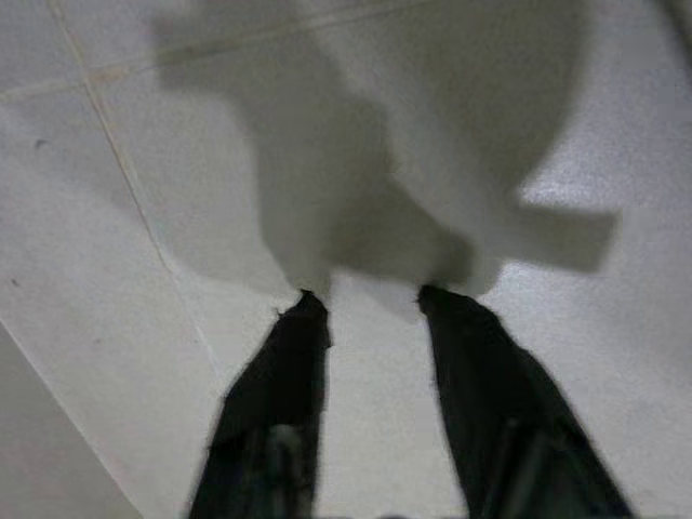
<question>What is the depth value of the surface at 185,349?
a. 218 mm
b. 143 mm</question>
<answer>b.</answer>
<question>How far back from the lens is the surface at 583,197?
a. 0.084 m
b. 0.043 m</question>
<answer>a.</answer>
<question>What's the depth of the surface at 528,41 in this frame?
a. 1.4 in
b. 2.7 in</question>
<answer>b.</answer>
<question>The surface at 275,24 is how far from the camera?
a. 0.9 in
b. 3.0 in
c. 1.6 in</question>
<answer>b.</answer>
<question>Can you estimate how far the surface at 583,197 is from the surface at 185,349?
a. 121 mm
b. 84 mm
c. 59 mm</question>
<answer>a.</answer>
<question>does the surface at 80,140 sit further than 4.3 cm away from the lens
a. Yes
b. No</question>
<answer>a.</answer>
